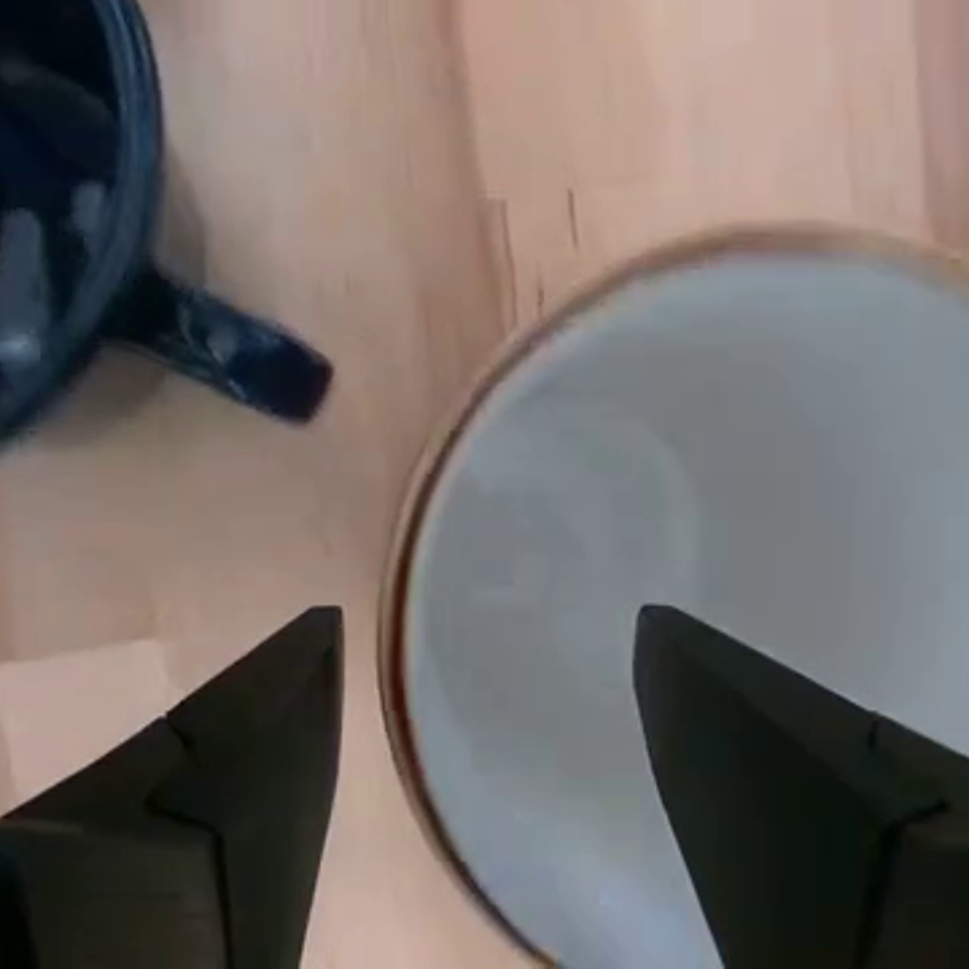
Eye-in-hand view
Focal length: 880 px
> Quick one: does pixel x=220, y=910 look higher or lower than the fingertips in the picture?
lower
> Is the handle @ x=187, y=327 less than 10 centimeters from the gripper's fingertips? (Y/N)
Y
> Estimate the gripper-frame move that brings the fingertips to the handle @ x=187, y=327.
4.8 centimeters to the left, 3.1 centimeters up, 4.2 centimeters forward
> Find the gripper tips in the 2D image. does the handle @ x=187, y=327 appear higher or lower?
higher
